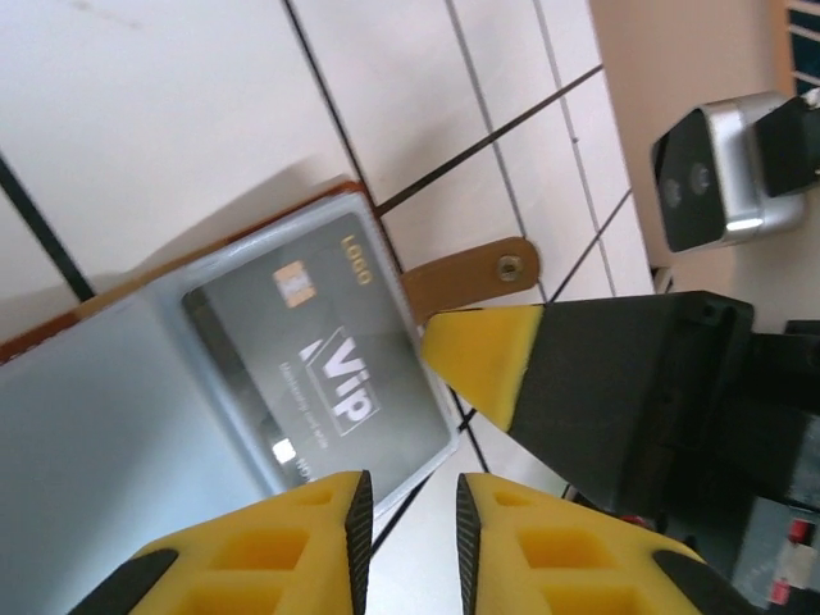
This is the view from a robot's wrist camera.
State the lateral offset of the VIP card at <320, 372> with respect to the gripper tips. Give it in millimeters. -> Just about 28 millimeters left.
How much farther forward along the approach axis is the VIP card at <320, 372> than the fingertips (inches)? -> It's 2.3 inches.
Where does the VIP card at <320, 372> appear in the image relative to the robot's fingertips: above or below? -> In the image, the VIP card at <320, 372> is above the robot's fingertips.
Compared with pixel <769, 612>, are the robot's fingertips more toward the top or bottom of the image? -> The robot's fingertips are nearer the top of the image than pixel <769, 612>.
